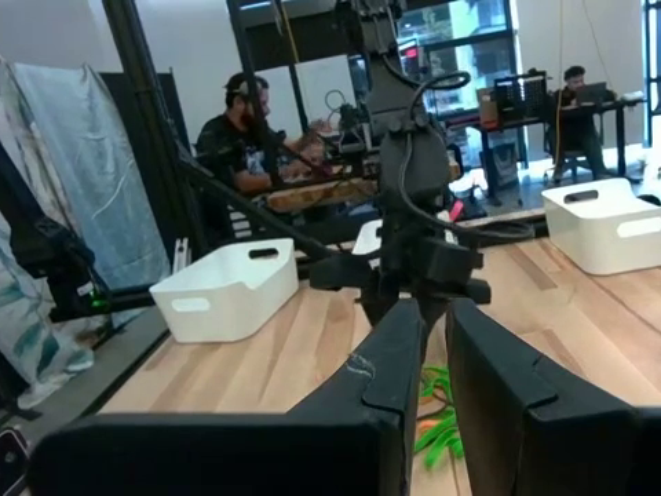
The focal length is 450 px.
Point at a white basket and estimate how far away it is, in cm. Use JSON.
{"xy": [223, 295], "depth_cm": 56.7}
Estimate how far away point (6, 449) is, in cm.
37.3
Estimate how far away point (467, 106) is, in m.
3.694
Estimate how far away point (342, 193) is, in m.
1.746
